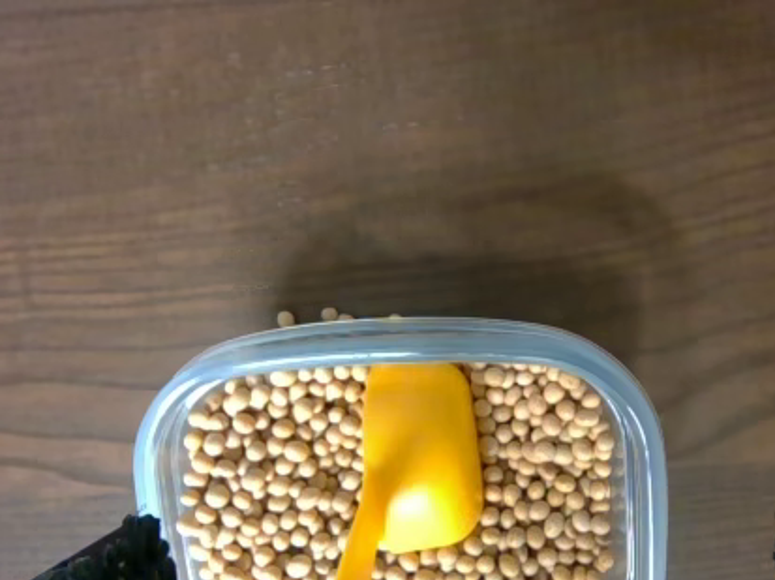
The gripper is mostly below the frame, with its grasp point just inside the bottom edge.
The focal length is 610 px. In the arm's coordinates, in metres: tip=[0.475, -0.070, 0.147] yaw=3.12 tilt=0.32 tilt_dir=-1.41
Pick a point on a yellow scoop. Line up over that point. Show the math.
Yellow scoop: pixel (423, 470)
Where the gripper would land: (472, 405)
Offset right in the picture: about -0.014 m
Offset up in the picture: about -0.016 m
Picture right, in the arm's axes = (cos(yaw), sin(yaw)) = (cos(3.12), sin(3.12)) = (-1.000, 0.022)
Picture up, in the arm's axes = (-sin(yaw), cos(yaw)) = (-0.022, -1.000)
Move = offset right * picture right + offset up * picture up = -0.014 * (-1.000, 0.022) + (-0.016) * (-0.022, -1.000) = (0.014, 0.016) m
New position = tip + move = (0.475, -0.070) + (0.014, 0.016) = (0.489, -0.054) m
Length of the move = sqrt(0.014^2 + 0.016^2) = 0.021 m
Lined up before the move (within 0.02 m)? 0.021 >= 0.02, so no
